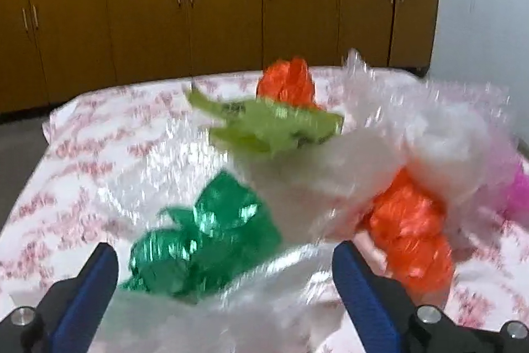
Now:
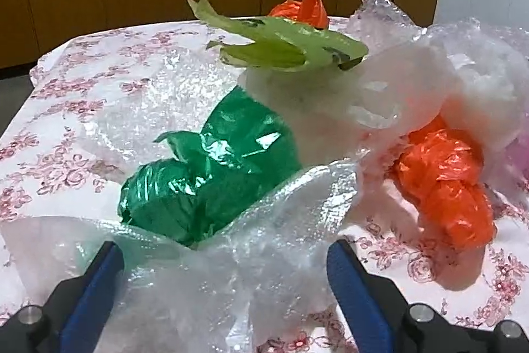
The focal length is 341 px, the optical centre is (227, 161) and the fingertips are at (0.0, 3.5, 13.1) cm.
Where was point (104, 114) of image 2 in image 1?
[113, 177]
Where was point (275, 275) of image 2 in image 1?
[257, 327]
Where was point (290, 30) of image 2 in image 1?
[266, 116]
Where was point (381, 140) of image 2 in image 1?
[348, 204]
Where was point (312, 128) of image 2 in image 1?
[287, 196]
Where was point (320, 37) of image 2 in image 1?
[294, 117]
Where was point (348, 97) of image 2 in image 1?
[316, 170]
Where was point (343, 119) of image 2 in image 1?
[314, 188]
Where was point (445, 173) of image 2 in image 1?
[405, 229]
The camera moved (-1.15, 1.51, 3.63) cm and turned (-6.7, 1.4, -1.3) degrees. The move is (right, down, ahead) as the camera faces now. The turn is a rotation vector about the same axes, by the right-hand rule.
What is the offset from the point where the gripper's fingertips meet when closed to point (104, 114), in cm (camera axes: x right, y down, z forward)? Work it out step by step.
Same point in image 1: (113, 177)
Lens distortion: too large to triangulate
Depth: about 25.7 cm
Right of the camera: about -9.8 cm
Down from the camera: about -3.8 cm
Offset = (right, down, depth) - fingertips = (-9.8, -3.8, 25.7) - (0.0, 3.5, 13.1) = (-9.8, -7.3, 12.6) cm
Is that point where the fingertips would close? no
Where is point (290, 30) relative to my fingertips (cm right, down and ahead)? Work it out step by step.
Same point in image 1: (266, 116)
Lens distortion: too large to triangulate
Depth: about 14.5 cm
Right of the camera: about 2.9 cm
Down from the camera: about -5.9 cm
Offset = (right, down, depth) - fingertips = (2.9, -5.9, 14.5) - (0.0, 3.5, 13.1) = (2.9, -9.4, 1.4) cm
Is that point where the fingertips would close? no
